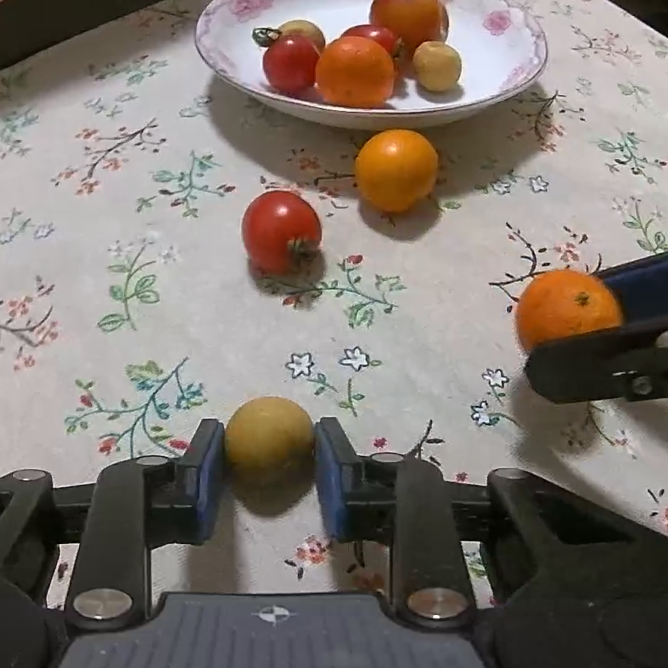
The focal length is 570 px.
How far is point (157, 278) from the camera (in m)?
0.211
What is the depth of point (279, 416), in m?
0.149
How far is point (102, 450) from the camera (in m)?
0.170
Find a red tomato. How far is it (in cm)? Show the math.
Position in the image: (281, 227)
Edge pixels: (261, 194), (297, 266)
Apparent span = sqrt((297 - 261)^2 + (266 - 194)^2) = 80 px
True span ≈ 2.9 cm
Distance = focal length * true span / apparent span = 570 * 2.9 / 80 = 20.7 cm
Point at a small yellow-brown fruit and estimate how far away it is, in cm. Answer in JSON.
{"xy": [437, 62], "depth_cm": 24.8}
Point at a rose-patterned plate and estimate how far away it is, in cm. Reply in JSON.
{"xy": [496, 35], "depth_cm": 27.7}
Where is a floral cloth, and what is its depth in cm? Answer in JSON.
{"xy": [23, 282], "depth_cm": 21.5}
